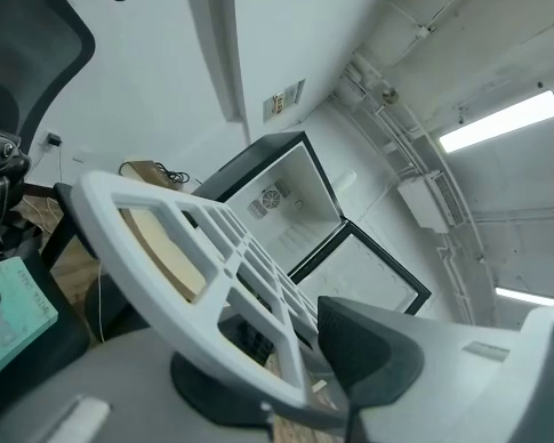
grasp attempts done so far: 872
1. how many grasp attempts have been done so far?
872 grasp attempts have been done so far.
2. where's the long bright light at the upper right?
on the ceiling
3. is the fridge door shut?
no, it's open
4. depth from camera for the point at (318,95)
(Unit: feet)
6
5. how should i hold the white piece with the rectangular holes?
grip it gently by the rim
